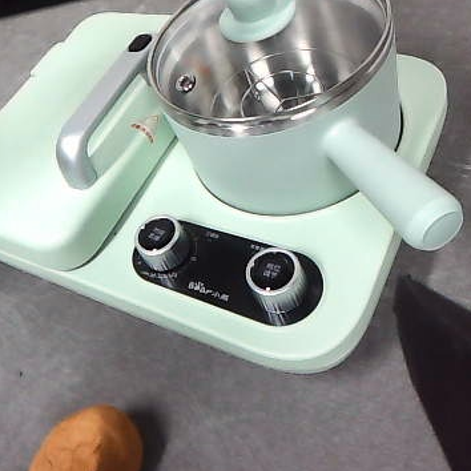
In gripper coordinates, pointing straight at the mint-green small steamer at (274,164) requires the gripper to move down.
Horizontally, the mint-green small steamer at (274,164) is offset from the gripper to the right.
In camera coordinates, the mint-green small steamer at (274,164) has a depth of 0.360 m.
